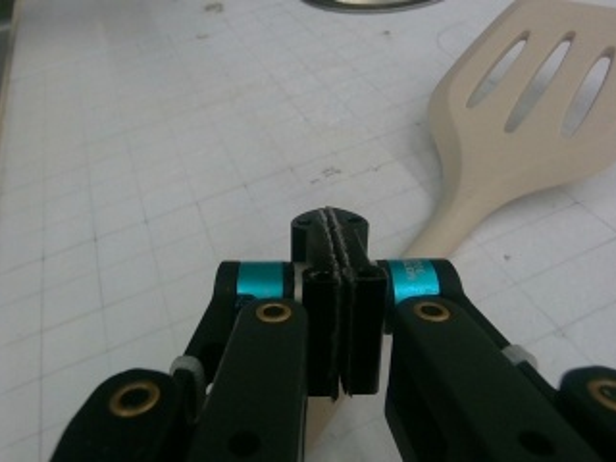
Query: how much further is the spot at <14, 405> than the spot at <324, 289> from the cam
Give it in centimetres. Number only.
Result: 6.0
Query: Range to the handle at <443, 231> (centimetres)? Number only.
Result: 16.7
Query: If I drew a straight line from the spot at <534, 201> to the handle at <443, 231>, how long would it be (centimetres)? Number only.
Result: 4.3
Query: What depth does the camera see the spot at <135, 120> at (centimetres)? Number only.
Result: 24.3
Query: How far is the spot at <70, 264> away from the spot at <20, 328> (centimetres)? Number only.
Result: 3.1
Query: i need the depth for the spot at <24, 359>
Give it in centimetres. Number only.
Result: 14.6
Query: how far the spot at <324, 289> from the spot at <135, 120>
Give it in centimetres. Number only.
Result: 21.3
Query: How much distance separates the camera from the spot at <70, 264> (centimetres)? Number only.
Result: 17.3
